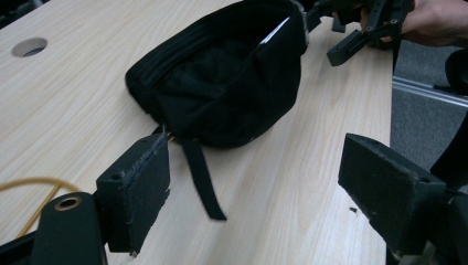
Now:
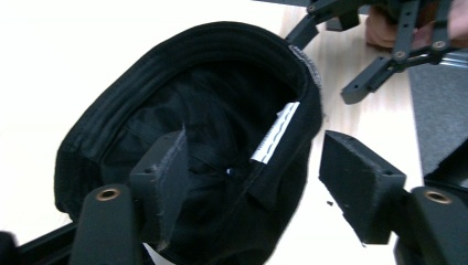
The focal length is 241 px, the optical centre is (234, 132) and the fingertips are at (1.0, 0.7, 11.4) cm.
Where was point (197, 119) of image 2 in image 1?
[223, 74]
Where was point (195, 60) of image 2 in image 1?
[229, 29]
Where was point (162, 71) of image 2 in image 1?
[204, 36]
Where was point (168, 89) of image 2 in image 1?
[205, 52]
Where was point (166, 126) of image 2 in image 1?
[200, 76]
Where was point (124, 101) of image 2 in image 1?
[173, 52]
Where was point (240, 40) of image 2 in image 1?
[261, 9]
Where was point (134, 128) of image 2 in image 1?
[176, 74]
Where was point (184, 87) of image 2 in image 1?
[217, 51]
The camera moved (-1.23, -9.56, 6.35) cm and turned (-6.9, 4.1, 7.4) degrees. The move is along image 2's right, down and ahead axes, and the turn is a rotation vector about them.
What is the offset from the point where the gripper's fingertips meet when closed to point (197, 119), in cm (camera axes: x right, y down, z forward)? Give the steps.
In image 1: (223, 74)
Lens distortion: small
Without the rotation = (223, 74) rotated by (6.9, -4.1, -7.4) degrees = (195, 45)
Shift in y = 45 - 119 = -74 px
Pixels from centre = 45 - 132 = -87 px
Depth = (focal length · move down - pixels from centre · move ahead) / shift = (241 · (-9.56) - (-87) · 6.35) / (-74) = (-2303.96 - (-552.45)) / (-74) = -1751.51 / (-74) = 23.7 cm
Right of the camera = (x - centre x) · depth / focal length = (197 - 234) · 23.7 / 241 = -3.6 cm
Down from the camera = (y - centre y) · depth / focal length = (119 - 132) · 23.7 / 241 = -1.3 cm
Offset = (right, down, depth) - fingertips = (-3.6, -1.3, 23.7) - (1.0, 0.7, 11.4) = (-4.6, -2.0, 12.3) cm
Between the fingers? no
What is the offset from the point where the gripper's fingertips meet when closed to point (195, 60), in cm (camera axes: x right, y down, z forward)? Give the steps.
In image 1: (229, 29)
Lens distortion: small
Without the rotation = (229, 29) rotated by (6.9, -4.1, -7.4) degrees = (195, -5)
Shift in y = -5 - 60 = -65 px
Pixels from centre = -5 - 132 = -137 px
Depth = (focal length · move down - pixels from centre · move ahead) / shift = (241 · (-9.56) - (-137) · 6.35) / (-65) = (-2303.96 - (-869.95)) / (-65) = -1434.01 / (-65) = 22.1 cm
Right of the camera = (x - centre x) · depth / focal length = (195 - 234) · 22.1 / 241 = -3.6 cm
Down from the camera = (y - centre y) · depth / focal length = (60 - 132) · 22.1 / 241 = -6.6 cm
Offset = (right, down, depth) - fingertips = (-3.6, -6.6, 22.1) - (1.0, 0.7, 11.4) = (-4.6, -7.3, 10.7) cm
Between the fingers? no
